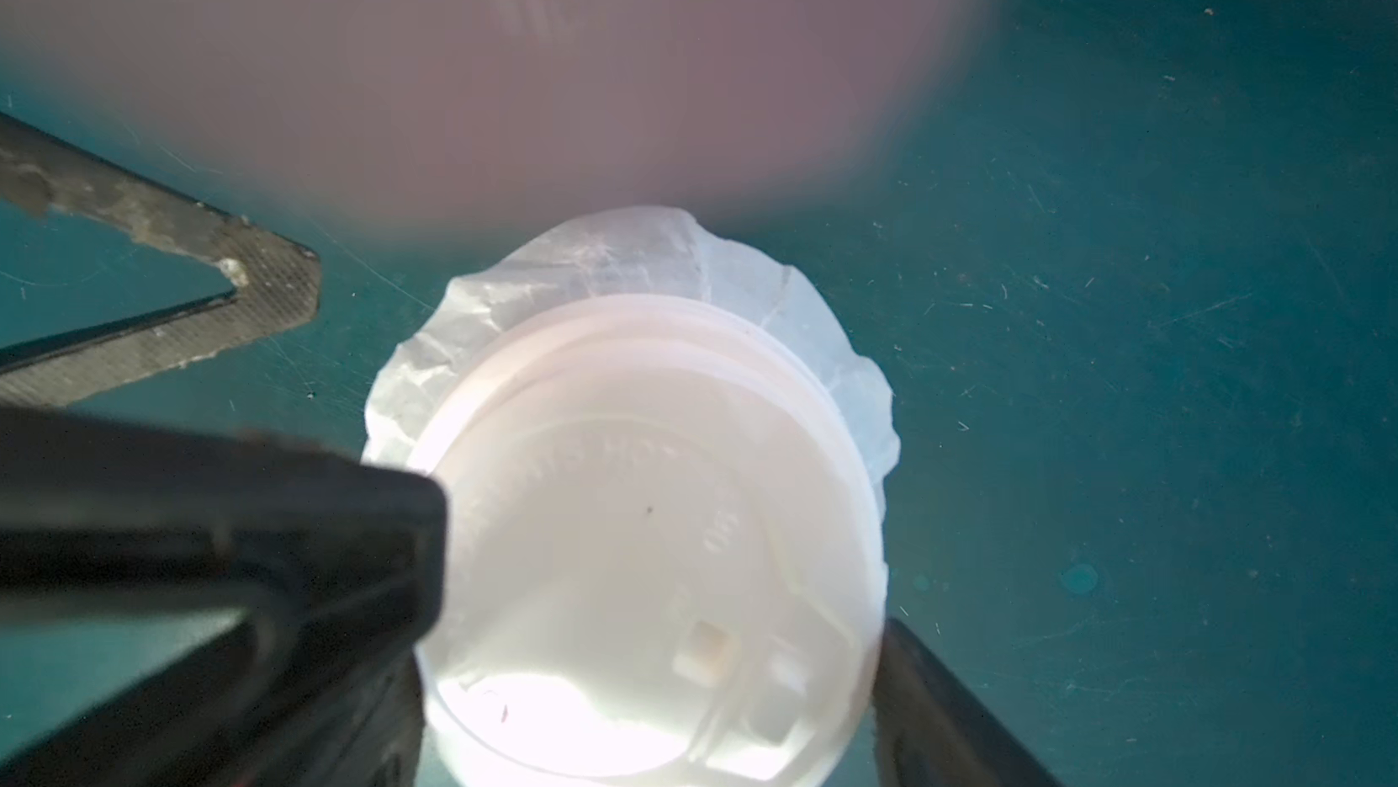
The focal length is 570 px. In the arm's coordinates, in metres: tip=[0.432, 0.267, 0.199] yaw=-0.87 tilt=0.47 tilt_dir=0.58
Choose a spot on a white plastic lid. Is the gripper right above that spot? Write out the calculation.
White plastic lid: at (653, 644)
Where the gripper would land: (635, 675)
Gap right in the picture: about 0.002 m
Gap up in the picture: about 0.009 m
Picture right, in the arm's axes = (cos(yaw), sin(yaw)) = (cos(-0.87), sin(-0.87)) = (0.645, -0.764)
Picture up, in the arm's axes = (-sin(yaw), cos(yaw)) = (0.764, 0.645)
Move = gap right * picture right + gap up * picture up = 0.002 * (0.645, -0.764) + 0.009 * (0.764, 0.645) = (0.008, 0.004) m
New position = tip + move = (0.432, 0.267) + (0.008, 0.004) = (0.440, 0.271) m
Length of the move = sqrt(0.008^2 + 0.004^2) = 0.009 m
Lined up (within 0.02 m)? 0.009 < 0.02, so yes
